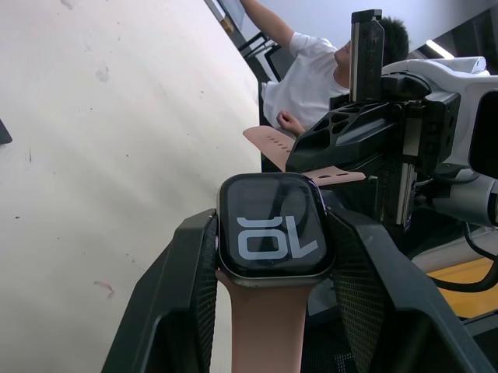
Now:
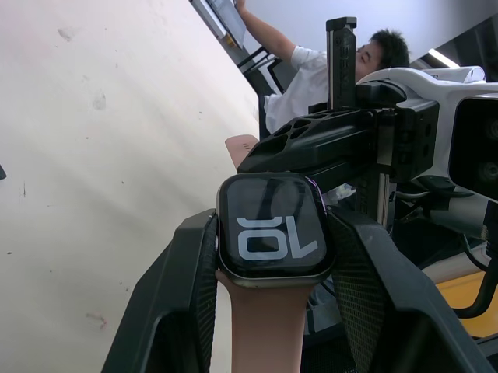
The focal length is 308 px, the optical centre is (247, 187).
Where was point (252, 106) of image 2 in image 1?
[252, 91]
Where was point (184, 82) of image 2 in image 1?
[186, 61]
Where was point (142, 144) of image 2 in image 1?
[146, 119]
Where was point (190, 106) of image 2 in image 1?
[192, 85]
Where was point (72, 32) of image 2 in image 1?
[73, 0]
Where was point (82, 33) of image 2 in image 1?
[83, 2]
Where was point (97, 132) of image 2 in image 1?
[101, 104]
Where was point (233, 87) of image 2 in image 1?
[234, 70]
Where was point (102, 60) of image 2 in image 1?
[104, 31]
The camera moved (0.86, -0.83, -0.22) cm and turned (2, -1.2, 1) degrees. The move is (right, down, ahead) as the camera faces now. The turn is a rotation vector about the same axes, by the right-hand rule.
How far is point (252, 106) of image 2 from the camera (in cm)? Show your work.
Same point in image 1: (252, 91)
Lens distortion: small
Corrected for the turn = (252, 91) rotated by (-2, 1.2, -1) degrees = (257, 103)
Parallax in x = 257 - 252 = 5 px, too small to triangulate
Depth ≈ 57.8 cm
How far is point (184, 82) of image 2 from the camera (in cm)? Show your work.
Same point in image 1: (186, 61)
Lens distortion: small
Corrected for the turn = (186, 61) rotated by (-2, 1.2, -1) degrees = (191, 75)
Parallax in x = 191 - 184 = 7 px, too small to triangulate
Depth ≈ 35.8 cm
